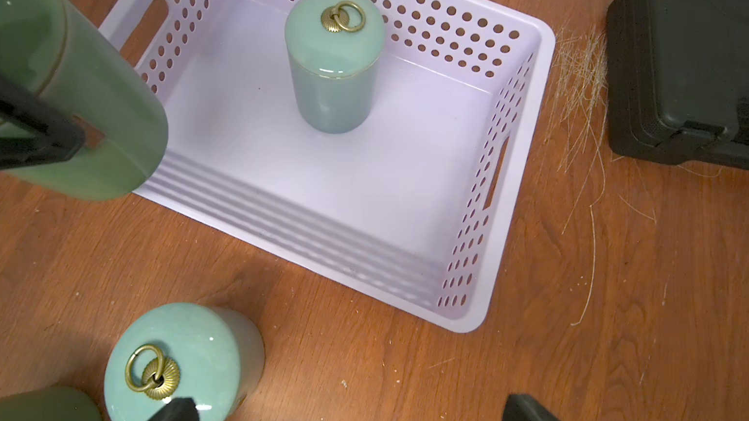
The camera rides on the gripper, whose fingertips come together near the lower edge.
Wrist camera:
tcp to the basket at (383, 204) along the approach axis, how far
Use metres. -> approximately 0.230 m
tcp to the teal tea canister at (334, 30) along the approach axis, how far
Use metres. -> approximately 0.220 m
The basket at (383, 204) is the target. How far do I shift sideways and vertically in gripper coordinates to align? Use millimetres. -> right 26 mm, then down 31 mm
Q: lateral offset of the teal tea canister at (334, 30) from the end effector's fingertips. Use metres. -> left 0.017 m
